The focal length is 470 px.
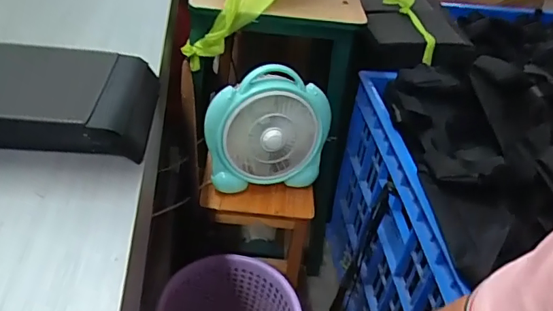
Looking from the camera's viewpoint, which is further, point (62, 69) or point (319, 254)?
point (319, 254)

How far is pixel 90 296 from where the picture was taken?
1.303ft

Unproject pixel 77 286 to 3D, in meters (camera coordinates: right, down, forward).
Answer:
(-0.168, 0.110, 0.403)

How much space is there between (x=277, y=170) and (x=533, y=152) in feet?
1.475

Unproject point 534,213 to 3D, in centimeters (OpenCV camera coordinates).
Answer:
(38.2, 8.5, 71.7)

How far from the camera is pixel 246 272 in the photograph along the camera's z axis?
991 millimetres

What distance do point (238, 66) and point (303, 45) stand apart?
7.54 inches

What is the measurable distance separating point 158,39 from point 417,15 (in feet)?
2.015

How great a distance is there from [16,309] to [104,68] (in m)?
0.307

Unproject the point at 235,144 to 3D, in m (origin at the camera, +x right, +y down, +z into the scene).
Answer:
(-0.077, -0.021, 0.894)

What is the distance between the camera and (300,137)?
909 millimetres

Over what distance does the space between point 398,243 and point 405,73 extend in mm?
323

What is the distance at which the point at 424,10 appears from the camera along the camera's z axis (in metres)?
1.150

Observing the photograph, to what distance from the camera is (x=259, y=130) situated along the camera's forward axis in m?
0.888

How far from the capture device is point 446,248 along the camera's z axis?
2.148ft

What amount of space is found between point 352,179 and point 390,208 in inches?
8.14

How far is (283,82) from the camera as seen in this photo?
844 mm

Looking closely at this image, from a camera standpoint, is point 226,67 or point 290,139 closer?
point 290,139

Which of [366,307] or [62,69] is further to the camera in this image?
[366,307]

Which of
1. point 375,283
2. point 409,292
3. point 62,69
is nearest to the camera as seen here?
point 62,69

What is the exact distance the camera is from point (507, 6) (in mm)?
1644

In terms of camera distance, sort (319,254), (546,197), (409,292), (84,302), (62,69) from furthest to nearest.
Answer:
1. (319,254)
2. (409,292)
3. (546,197)
4. (62,69)
5. (84,302)

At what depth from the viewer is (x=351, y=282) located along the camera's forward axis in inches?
41.39
